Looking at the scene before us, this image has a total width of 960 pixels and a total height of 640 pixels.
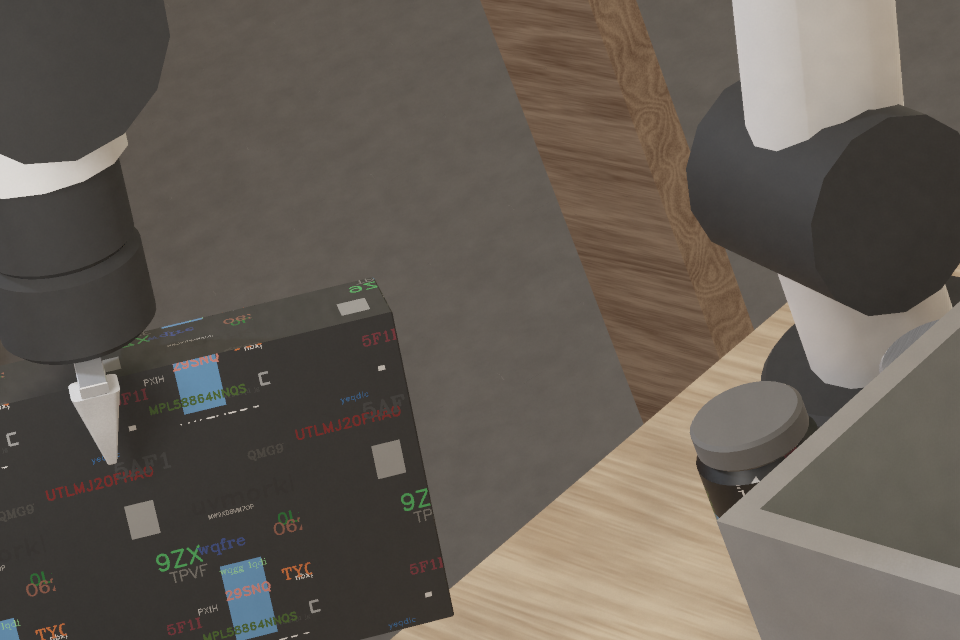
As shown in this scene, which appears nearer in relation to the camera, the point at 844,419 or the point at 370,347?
the point at 844,419

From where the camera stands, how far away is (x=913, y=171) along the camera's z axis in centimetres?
159.6

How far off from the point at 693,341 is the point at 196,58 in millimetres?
2155

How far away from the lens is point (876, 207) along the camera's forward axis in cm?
159.1

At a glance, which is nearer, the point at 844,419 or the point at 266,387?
the point at 844,419

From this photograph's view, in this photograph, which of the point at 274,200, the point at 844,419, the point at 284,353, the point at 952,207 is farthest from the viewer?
the point at 274,200

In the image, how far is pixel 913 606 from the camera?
1.203 m

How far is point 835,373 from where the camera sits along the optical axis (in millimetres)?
1671

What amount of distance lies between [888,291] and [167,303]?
9.034 ft

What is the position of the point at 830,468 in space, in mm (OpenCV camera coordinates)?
(146, 62, 1293)

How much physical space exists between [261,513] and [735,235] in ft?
1.062

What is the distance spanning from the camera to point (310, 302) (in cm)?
149.5

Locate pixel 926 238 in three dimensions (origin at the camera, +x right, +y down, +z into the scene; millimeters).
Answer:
(232, -42, 1613)

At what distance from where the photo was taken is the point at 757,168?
161.7 cm

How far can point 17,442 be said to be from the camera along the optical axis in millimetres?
1447

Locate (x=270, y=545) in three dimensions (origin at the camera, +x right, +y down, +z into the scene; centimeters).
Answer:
(-10.1, 10.8, 148.8)

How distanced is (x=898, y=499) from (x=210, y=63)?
3712 mm

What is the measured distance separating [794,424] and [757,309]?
2265mm

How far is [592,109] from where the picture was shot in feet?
9.456

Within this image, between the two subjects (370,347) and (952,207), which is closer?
(370,347)

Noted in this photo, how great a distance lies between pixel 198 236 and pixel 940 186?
2.898 m

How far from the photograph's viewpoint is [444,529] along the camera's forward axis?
355.8 centimetres

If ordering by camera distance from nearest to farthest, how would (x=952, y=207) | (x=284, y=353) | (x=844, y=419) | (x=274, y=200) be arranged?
(x=844, y=419)
(x=284, y=353)
(x=952, y=207)
(x=274, y=200)
